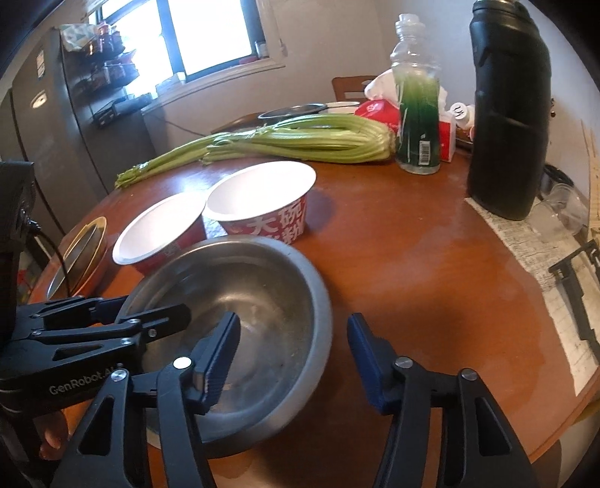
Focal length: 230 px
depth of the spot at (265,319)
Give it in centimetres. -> It's 15.4 centimetres away.
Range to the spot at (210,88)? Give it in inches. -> Approximately 40.2 inches.
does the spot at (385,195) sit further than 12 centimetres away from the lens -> Yes.
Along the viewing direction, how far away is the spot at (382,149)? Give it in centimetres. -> It's 28.1 centimetres away.
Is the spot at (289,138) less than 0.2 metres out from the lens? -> No.
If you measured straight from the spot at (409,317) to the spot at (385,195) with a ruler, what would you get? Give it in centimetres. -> 16.0 centimetres
